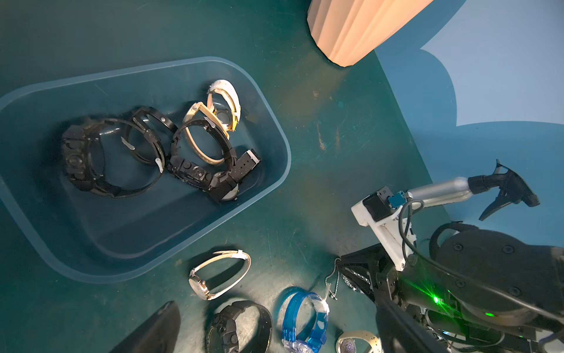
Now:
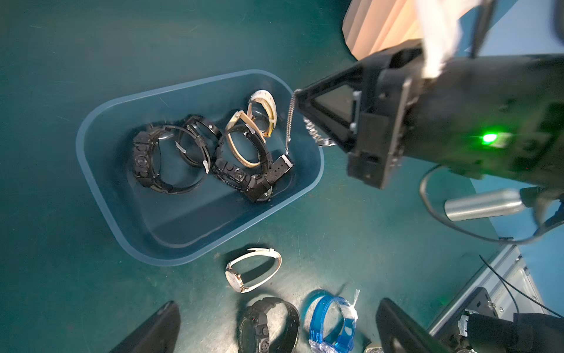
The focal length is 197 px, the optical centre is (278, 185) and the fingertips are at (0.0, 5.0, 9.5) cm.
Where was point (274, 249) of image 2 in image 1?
[242, 250]
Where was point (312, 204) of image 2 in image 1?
[282, 199]
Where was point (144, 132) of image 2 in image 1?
[77, 126]
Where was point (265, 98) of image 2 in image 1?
[225, 89]
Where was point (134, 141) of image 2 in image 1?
[63, 137]
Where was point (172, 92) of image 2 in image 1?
[113, 79]
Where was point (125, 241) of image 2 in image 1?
[55, 259]
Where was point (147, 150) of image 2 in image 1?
[82, 147]
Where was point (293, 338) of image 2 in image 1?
[265, 341]
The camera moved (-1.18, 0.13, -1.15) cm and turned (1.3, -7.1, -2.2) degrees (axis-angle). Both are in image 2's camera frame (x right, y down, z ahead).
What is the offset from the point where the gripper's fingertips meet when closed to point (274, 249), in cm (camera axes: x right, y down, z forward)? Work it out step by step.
Match in image 1: (242, 250)
Lens distortion: small, but non-square pixels can throw off triangulation
Depth by eye ≈ 27.7 cm
Right of the camera ≈ -0.7 cm
Down from the camera ≈ 8.3 cm
From the fingertips = (right, down, depth) - fingertips = (-0.7, 8.3, 27.7) - (0.0, 5.0, 9.5) = (-0.7, 3.3, 18.2) cm
Between the fingers? no
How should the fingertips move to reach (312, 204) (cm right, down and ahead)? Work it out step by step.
Match in image 1: (282, 199)
Lens distortion: small
With the camera's turn undone = (282, 199) rotated by (-1.3, 7.1, 2.2) degrees = (306, 204)
Parallax in x = 306 - 312 = -6 px, too small to triangulate
Depth by eye ≈ 31.6 cm
Right of the camera ≈ 5.5 cm
Down from the camera ≈ 2.7 cm
From the fingertips = (right, down, depth) - fingertips = (5.5, 2.7, 31.6) - (0.0, 5.0, 9.5) = (5.5, -2.3, 22.1) cm
Between the fingers? no
